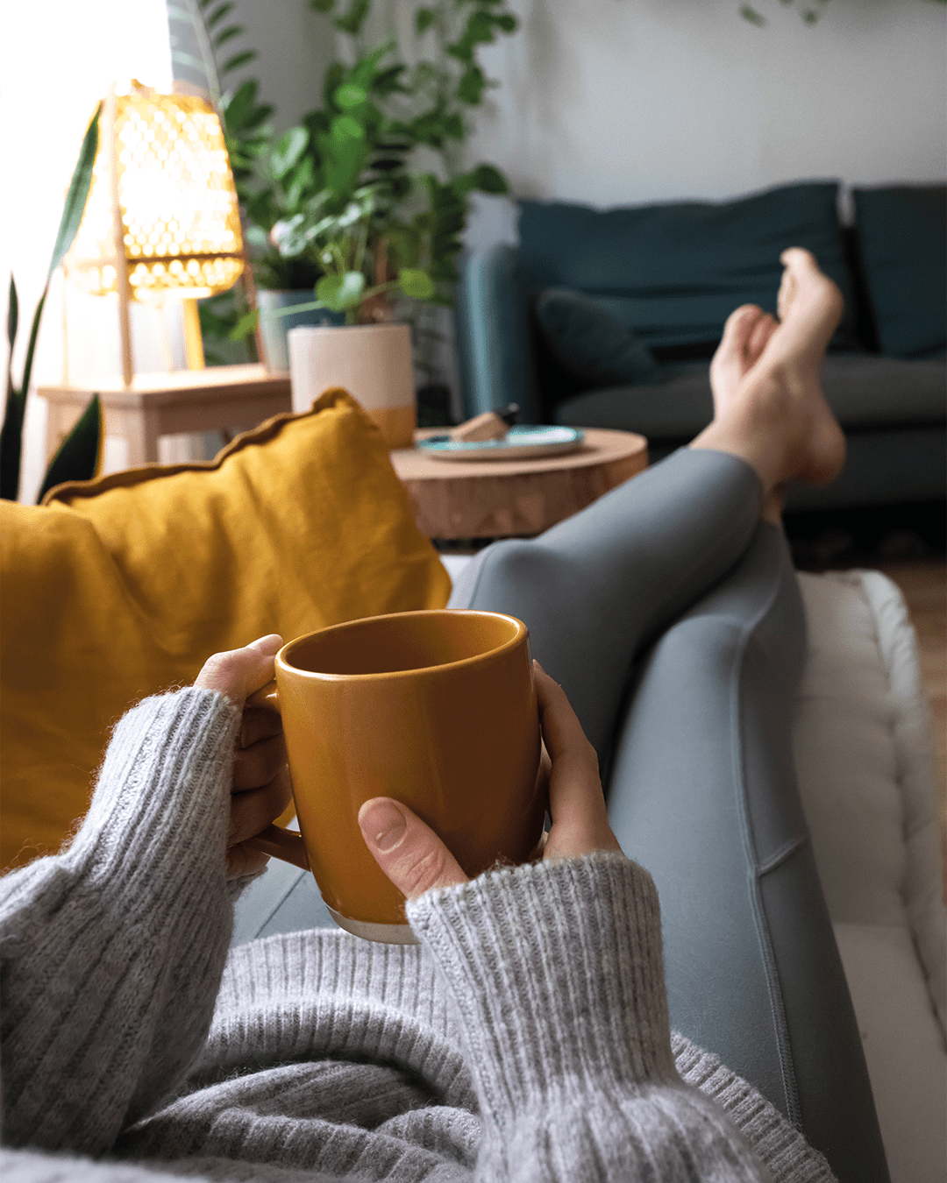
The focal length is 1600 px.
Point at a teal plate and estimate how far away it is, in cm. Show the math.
Pixel: (507, 446)
Edges: (419, 451), (584, 439)
Apparent span = √((584 − 419)² + (451 − 439)²) = 165 px
Real span ≈ 22.7 cm
Depth = focal length × real span ÷ apparent span = 1600 × 22.7 ÷ 165 = 220.1 cm
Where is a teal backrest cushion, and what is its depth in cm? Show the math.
Pixel: (683, 257)
Edges: (523, 262), (842, 252)
Apparent span = √((842 − 523)² + (262 − 252)²) = 319 px
Real span ≈ 73.6 cm
Depth = focal length × real span ÷ apparent span = 1600 × 73.6 ÷ 319 = 369.2 cm
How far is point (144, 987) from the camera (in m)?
1.167
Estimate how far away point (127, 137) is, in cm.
245.5
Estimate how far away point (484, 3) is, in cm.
379.1
